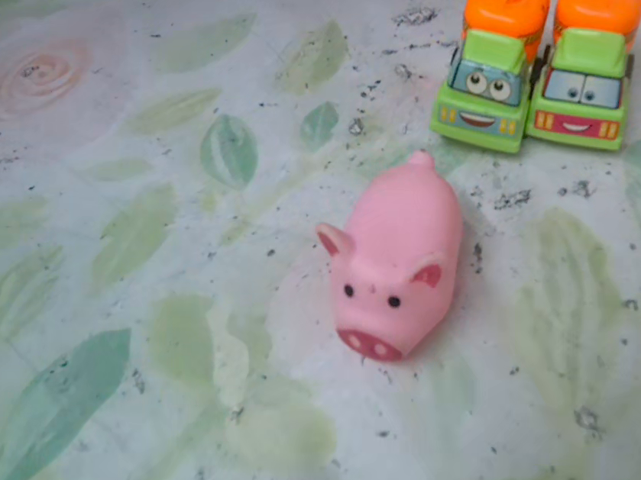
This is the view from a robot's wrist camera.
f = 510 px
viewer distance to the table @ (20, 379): 15.8 cm.
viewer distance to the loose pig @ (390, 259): 11.7 cm.
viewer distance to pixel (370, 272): 11.7 cm.
